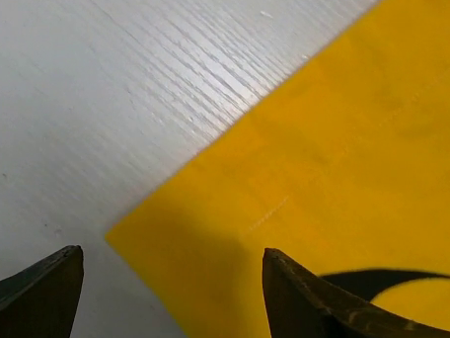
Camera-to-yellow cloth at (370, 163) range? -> Approximately 174 millimetres
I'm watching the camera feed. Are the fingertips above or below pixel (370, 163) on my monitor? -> Below
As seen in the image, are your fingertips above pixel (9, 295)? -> Yes
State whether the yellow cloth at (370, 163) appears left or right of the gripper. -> Right
